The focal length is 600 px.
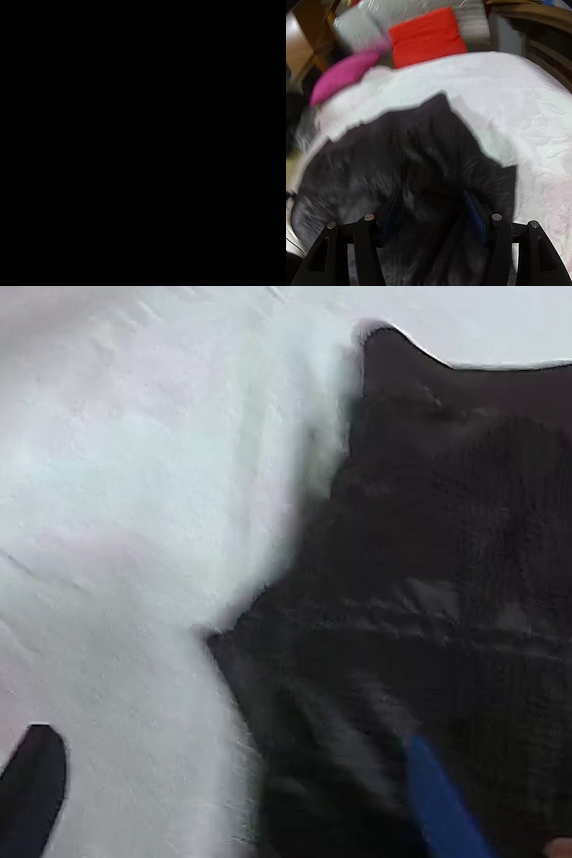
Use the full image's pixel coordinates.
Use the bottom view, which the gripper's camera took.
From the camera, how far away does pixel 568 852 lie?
0.251ft

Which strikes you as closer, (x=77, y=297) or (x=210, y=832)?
(x=210, y=832)

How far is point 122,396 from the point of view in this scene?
0.308 m

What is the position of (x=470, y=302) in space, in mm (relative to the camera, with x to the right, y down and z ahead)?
(135, -192, 385)

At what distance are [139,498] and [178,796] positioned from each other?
0.442 feet

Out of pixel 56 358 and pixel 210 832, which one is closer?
pixel 210 832

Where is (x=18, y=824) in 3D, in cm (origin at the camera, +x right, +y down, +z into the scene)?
(-4.2, 4.1, 8.3)

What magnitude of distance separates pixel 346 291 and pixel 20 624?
31.5 centimetres

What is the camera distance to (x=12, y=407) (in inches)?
12.25

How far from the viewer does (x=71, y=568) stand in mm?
244

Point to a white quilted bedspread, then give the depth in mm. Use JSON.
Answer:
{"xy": [40, 492], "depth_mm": 269}

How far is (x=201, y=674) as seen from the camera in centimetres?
21.6

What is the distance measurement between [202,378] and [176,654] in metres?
0.167

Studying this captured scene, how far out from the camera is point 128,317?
36.4cm

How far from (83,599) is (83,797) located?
0.269 ft

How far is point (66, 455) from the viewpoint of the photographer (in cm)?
28.2

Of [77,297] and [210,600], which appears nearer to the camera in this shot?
[210,600]

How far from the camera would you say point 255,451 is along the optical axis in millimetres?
279
